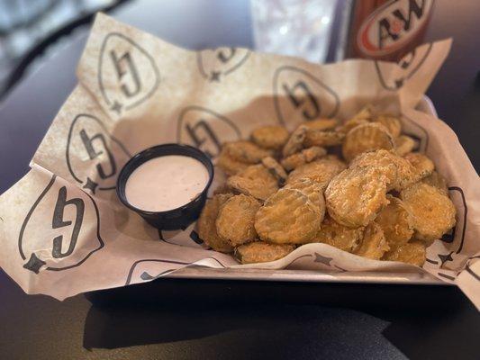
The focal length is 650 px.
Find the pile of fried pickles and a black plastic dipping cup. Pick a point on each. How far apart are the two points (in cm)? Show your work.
Pile of fried pickles: at (328, 192), depth ~ 39.8 cm
Black plastic dipping cup: at (172, 214), depth ~ 42.3 cm
Offset in the image plane ~ 9.8 cm
Depth offset = 42.3 - 39.8 = 2.5 cm
Total distance = sqrt(offset in the image plane**2 + depth offset**2) = sqrt(9.8**2 + 2.5**2) = 10.1 cm
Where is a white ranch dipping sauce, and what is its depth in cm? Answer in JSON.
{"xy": [166, 183], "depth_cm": 45.0}
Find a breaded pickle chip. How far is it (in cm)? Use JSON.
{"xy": [287, 218], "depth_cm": 39.0}
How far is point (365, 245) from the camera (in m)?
0.39
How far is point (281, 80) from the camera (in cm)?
51.0
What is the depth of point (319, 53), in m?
0.58
